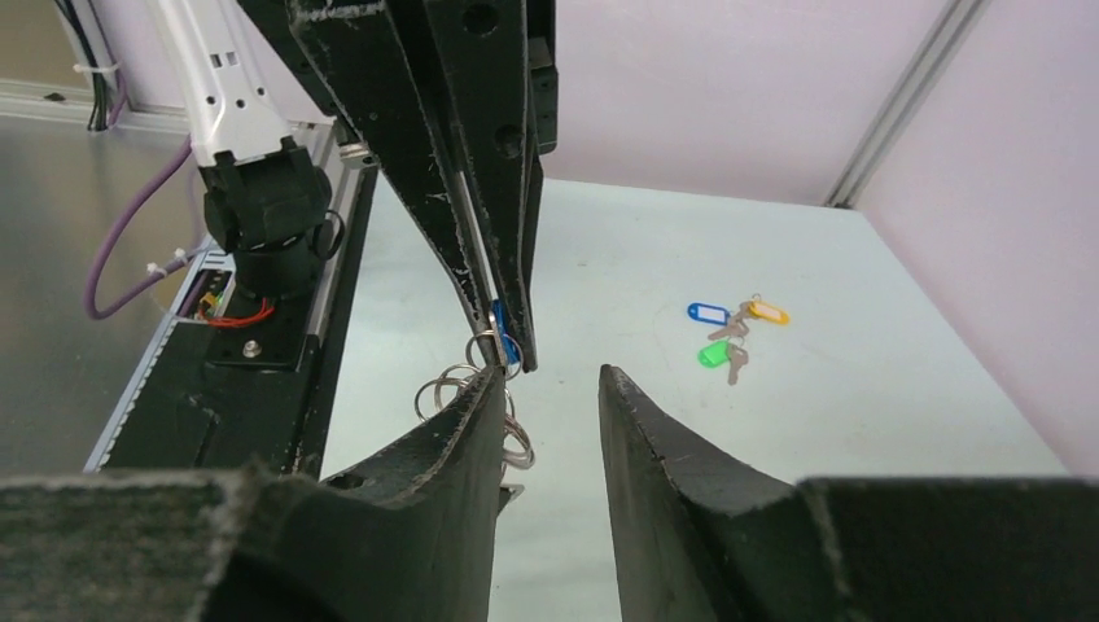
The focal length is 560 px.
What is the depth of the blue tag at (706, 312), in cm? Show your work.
True size: about 4.8 cm
Edges: (687, 309), (729, 317)
Apparent size = sqrt((729 - 687)^2 + (317 - 309)^2) = 43 px
Depth = focal length * true size / apparent size = 560 * 4.8 / 43 = 62.5 cm
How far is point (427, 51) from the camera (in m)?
0.134
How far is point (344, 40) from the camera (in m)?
0.120
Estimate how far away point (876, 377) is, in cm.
59.6
